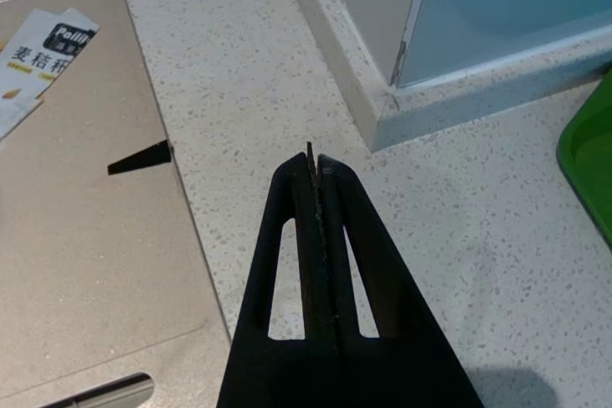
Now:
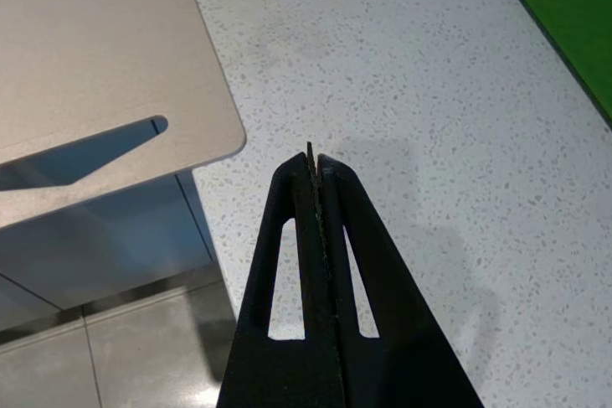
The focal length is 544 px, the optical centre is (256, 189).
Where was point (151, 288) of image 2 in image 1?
hidden
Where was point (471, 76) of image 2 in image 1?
[526, 314]
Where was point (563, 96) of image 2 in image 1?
out of view
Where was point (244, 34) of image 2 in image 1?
[245, 249]
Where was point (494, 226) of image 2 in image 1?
out of view
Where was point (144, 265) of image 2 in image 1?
hidden
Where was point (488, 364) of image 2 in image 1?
out of view
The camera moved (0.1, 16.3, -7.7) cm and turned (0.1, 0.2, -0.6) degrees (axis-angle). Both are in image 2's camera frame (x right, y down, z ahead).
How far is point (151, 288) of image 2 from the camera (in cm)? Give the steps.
Same point in image 1: hidden, so can't triangulate
Depth by eye ≈ 121.6 cm
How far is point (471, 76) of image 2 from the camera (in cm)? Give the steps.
Same point in image 1: (526, 314)
Lens distortion: small
With the camera's turn undone = (526, 314) rotated by (-0.1, -0.2, 0.6) degrees = (522, 318)
Shift in y = 318 − 76 = 242 px
Pixels from centre = 318 − 189 = 129 px
Depth = (focal length × move down − pixels from centre × move ahead) ÷ shift = (544 × 16.3 − 129 × (-7.7)) ÷ 242 = (8867.2 − (-993.3)) ÷ 242 = 9860.5 ÷ 242 = 40.7 cm
